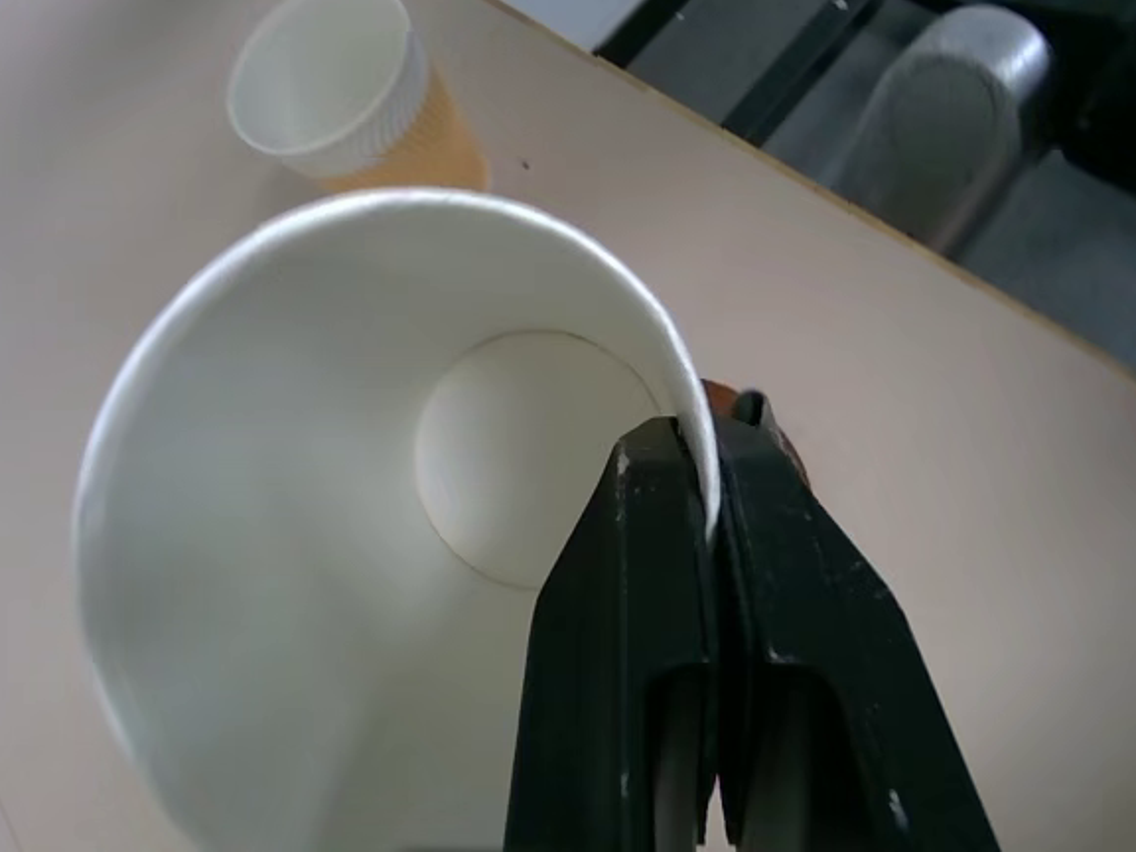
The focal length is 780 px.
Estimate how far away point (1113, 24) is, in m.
0.379
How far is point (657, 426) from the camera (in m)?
0.082
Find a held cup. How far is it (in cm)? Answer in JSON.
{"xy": [361, 497], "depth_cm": 13.7}
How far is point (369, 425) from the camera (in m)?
0.136
